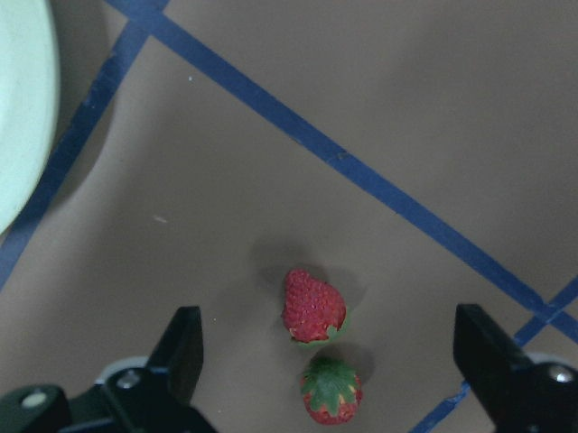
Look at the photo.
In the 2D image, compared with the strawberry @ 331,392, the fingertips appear higher.
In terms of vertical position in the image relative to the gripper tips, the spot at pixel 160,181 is further up.
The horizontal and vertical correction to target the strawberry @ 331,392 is 0cm right and 5cm down.
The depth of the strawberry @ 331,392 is 20cm.
